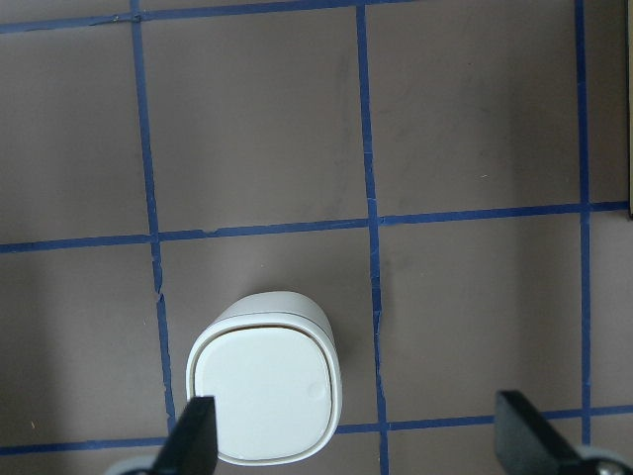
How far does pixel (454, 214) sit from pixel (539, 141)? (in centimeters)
12.1 centimetres
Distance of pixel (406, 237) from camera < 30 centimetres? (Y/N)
N
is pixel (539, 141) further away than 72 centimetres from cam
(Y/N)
N
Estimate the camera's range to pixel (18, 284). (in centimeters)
51.1 centimetres
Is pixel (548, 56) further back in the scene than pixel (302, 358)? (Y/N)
Y
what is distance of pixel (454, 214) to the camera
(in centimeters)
50.7 centimetres
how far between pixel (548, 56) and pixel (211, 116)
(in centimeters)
36.8 centimetres
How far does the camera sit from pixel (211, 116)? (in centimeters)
49.3 centimetres
